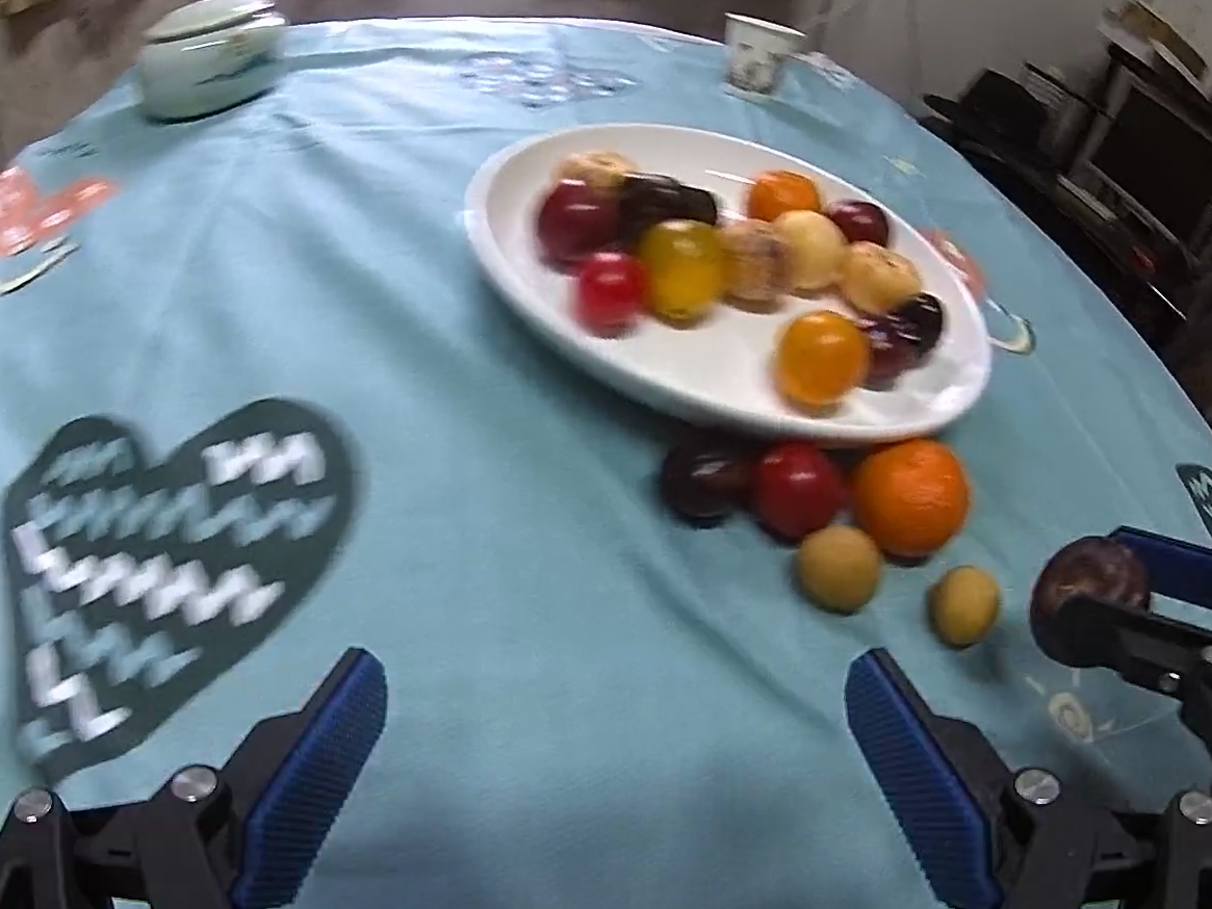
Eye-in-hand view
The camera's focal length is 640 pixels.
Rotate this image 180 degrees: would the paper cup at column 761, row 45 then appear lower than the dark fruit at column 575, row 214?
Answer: Yes.
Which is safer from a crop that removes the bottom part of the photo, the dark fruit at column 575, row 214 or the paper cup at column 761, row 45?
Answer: The paper cup.
